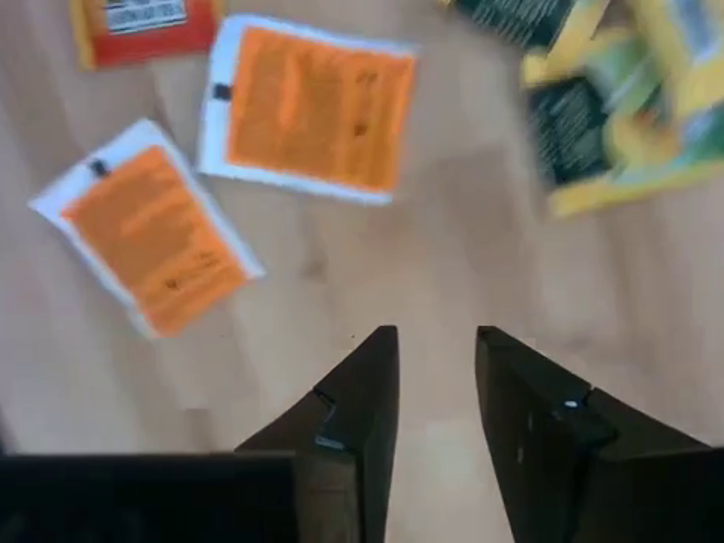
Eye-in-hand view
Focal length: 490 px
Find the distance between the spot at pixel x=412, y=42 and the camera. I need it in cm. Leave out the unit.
19.4
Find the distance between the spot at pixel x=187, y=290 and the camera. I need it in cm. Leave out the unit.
22.7
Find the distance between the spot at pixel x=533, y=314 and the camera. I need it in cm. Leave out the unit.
20.8
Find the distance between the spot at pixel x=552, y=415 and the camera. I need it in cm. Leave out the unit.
6.7
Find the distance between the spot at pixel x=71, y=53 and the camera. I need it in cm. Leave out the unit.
21.6
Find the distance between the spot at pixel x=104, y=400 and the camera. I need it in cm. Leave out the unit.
24.8
